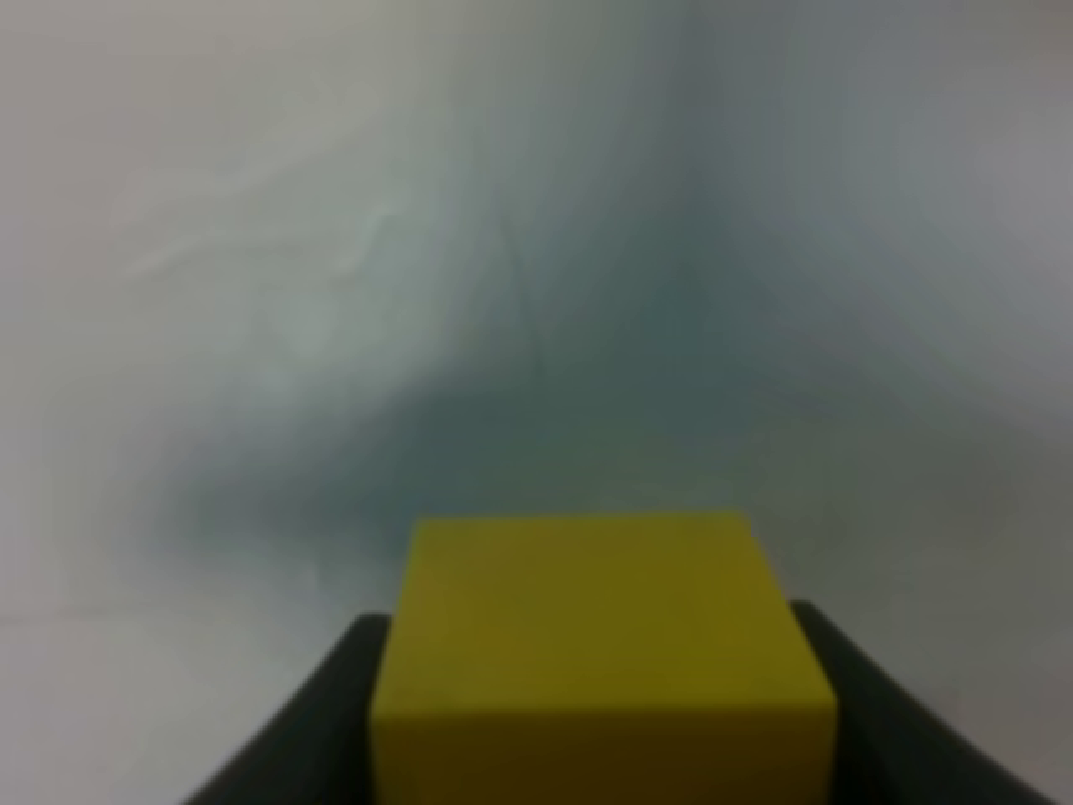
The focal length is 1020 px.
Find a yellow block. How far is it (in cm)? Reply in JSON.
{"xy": [579, 661], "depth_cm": 9.9}
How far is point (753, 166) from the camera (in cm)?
16.2
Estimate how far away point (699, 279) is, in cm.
16.4
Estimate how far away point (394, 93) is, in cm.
16.0
